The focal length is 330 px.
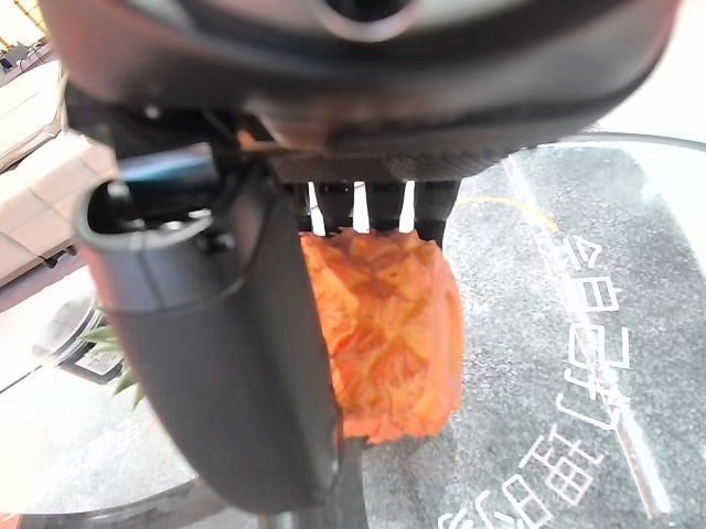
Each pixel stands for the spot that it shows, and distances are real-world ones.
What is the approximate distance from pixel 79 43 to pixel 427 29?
4.3 centimetres

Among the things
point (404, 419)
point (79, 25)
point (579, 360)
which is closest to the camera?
point (79, 25)

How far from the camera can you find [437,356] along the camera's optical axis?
10.1cm

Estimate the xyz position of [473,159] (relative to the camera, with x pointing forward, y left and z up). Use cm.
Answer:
(6.6, -2.4, 2.3)

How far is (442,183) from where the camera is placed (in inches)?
4.10

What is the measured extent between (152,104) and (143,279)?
24mm

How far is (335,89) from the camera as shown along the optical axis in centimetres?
4.6

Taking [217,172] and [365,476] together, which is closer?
[217,172]

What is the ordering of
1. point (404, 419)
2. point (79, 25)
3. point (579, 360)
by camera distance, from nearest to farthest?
point (79, 25)
point (404, 419)
point (579, 360)

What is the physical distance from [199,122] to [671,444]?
0.556ft

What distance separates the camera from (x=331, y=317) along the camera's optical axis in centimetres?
9.9

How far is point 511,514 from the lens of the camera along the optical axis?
0.12 metres

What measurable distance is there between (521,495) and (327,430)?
0.335 feet

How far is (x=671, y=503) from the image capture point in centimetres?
10.6

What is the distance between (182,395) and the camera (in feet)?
0.15

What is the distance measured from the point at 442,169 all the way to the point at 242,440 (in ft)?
0.21

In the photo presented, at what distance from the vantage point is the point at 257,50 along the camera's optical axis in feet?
0.14

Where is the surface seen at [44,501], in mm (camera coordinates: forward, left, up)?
(214, 203, -151)

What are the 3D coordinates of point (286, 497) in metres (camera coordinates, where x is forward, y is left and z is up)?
(0.061, 0.012, -0.041)

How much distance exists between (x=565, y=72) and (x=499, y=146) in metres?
0.01

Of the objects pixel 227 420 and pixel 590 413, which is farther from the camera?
pixel 590 413

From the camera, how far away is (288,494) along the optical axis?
61 mm

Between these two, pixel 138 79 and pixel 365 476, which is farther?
pixel 365 476
